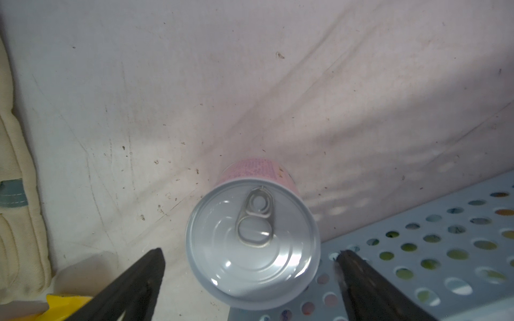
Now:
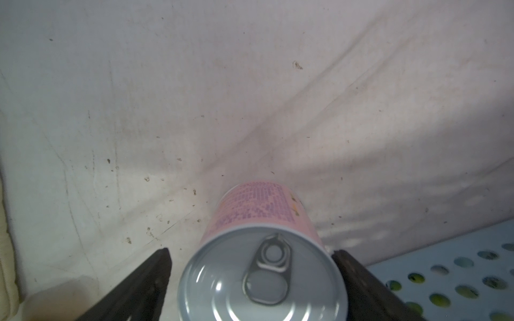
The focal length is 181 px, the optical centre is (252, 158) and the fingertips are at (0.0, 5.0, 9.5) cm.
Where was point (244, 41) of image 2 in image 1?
[233, 38]
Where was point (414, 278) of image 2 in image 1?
[391, 234]
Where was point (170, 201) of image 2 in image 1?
[177, 180]
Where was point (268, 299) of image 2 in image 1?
[257, 241]
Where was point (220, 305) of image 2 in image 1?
[218, 248]
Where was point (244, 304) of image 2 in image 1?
[238, 247]
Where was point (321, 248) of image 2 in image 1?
[297, 196]
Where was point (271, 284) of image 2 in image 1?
[259, 228]
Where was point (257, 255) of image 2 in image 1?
[246, 205]
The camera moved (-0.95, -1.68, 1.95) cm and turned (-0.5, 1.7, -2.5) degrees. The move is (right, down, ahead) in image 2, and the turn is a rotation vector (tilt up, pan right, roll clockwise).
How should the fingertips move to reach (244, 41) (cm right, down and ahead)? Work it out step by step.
Same point in image 1: (233, 38)
Lens distortion: small
Corrected for the turn = (233, 38) rotated by (0.5, -1.7, 2.5) degrees = (233, 34)
Parallax in x = 233 - 244 = -11 px
Pixels from centre = 233 - 252 = -19 px
Depth = (focal length * move right - pixels from centre * move ahead) / parallax = (181 * (-0.95) - (-19) * 1.95) / (-11) = (-171.95 - (-37.05)) / (-11) = -134.9 / (-11) = 12.3 cm
Right of the camera ~ -0.6 cm
Down from the camera ~ -7.4 cm
Offset = (right, down, depth) - fingertips = (-0.6, -7.4, 12.3) - (0.0, 5.0, 9.5) = (-0.6, -12.4, 2.8) cm
Would closing now pinch that exact spot? no
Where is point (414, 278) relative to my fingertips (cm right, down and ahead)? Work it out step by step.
Same point in image 1: (391, 234)
Lens distortion: small
Corrected for the turn = (391, 234) rotated by (0.5, -1.7, 2.5) degrees = (379, 236)
Parallax in y = 236 - 278 = -42 px
Pixels from centre = 236 - 158 = 78 px
Depth = (focal length * move down - pixels from centre * move ahead) / parallax = (181 * (-1.68) - 78 * 1.95) / (-42) = (-304.08 - 152.1) / (-42) = -456.18 / (-42) = 10.9 cm
Right of the camera ~ 9.8 cm
Down from the camera ~ 6.8 cm
Offset = (right, down, depth) - fingertips = (9.8, 6.8, 10.9) - (0.0, 5.0, 9.5) = (9.8, 1.8, 1.4) cm
Would closing now pinch that exact spot? no
